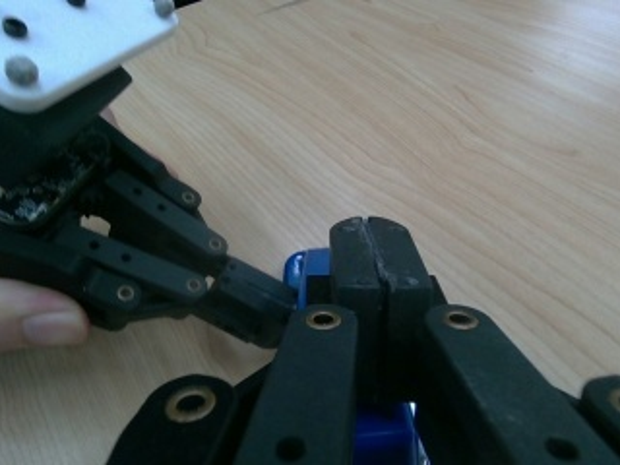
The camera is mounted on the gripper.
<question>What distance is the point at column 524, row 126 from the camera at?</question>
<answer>26.7 centimetres</answer>
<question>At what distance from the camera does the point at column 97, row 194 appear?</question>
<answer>15.4 centimetres</answer>
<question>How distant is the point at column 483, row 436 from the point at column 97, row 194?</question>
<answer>14.8 centimetres</answer>
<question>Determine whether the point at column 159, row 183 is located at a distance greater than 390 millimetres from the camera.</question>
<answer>no</answer>
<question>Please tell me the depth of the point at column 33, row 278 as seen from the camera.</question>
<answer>12.9 centimetres</answer>
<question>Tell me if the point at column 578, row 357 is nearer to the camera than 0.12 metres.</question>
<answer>no</answer>
